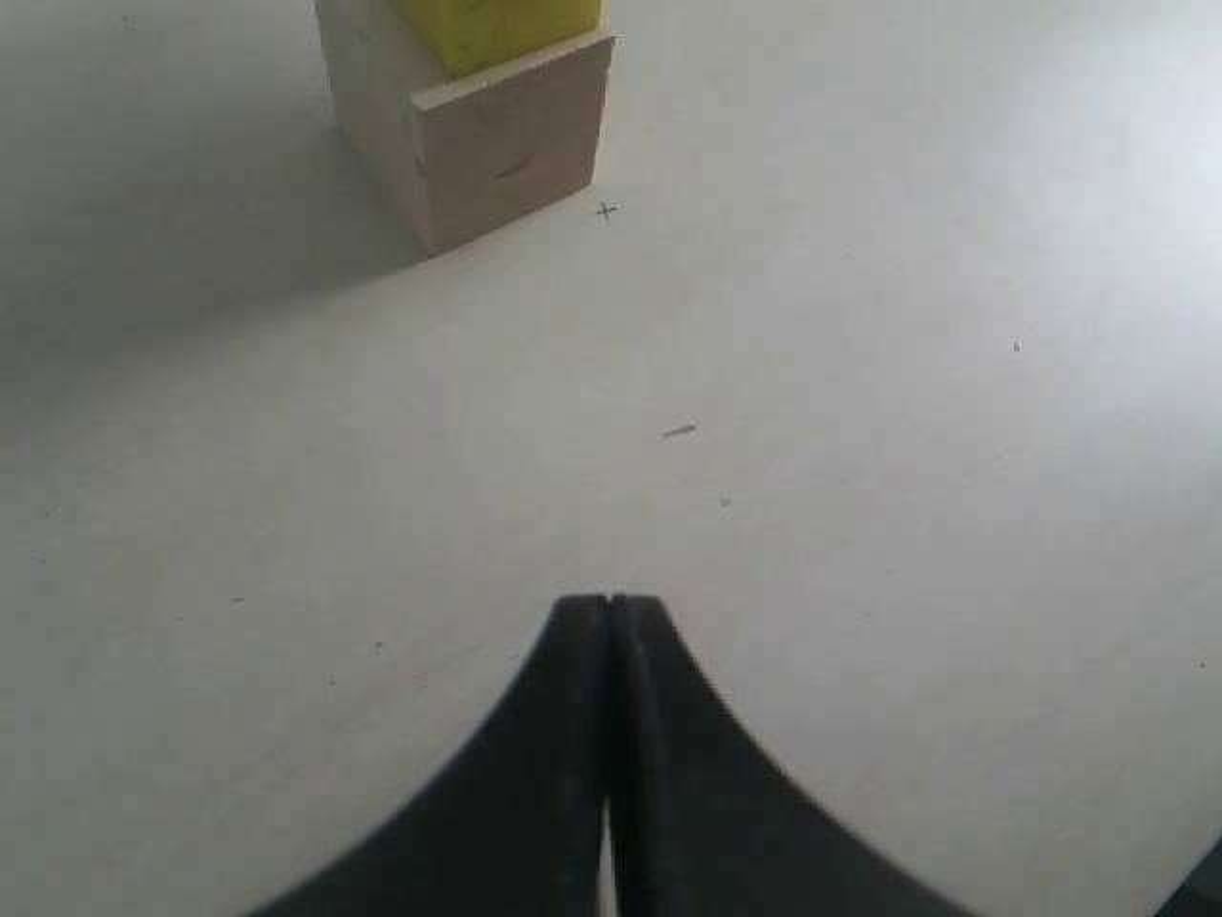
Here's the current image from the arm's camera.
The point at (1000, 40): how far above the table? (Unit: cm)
Around 0.0 cm
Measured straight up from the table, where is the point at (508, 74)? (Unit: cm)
Around 8.1 cm
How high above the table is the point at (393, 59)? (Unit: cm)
Around 8.1 cm
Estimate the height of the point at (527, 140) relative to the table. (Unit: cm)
Around 4.6 cm
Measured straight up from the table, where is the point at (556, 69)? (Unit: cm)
Around 7.6 cm
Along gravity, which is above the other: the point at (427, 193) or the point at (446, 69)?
The point at (446, 69)
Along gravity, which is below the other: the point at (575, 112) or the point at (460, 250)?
The point at (460, 250)
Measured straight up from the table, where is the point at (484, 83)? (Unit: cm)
Around 8.1 cm
